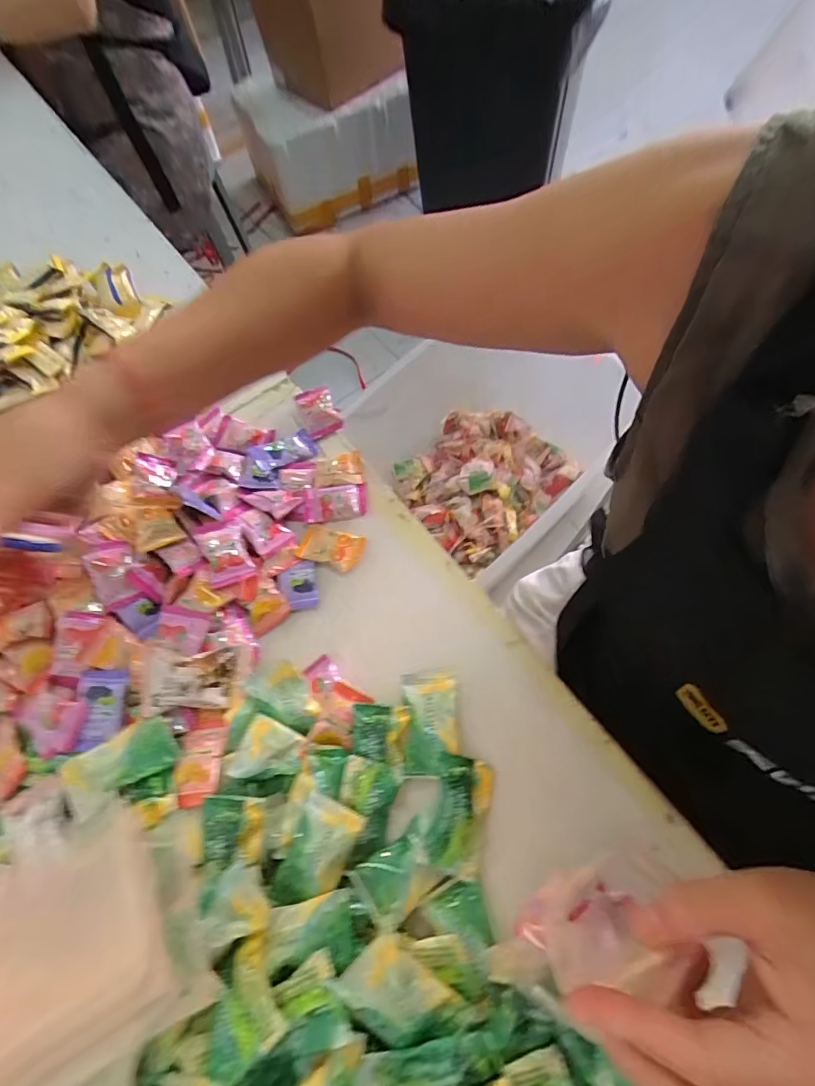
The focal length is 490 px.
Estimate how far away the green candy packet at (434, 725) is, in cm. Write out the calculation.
Edges: (431, 674), (437, 776)
True span ≈ 7.3 cm
Span in the image = sqrt((437 - 431)^2 + (776 - 674)^2) = 102 px
Depth = focal length * true span / span in the image = 490 * 7.3 / 102 = 35.1 cm
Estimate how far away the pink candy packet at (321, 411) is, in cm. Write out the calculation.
Edges: (304, 390), (328, 437)
True span ≈ 5.1 cm
Span in the image = sqrt((328 - 304)^2 + (437 - 390)^2) = 53 px
Depth = focal length * true span / span in the image = 490 * 5.1 / 53 = 47.2 cm
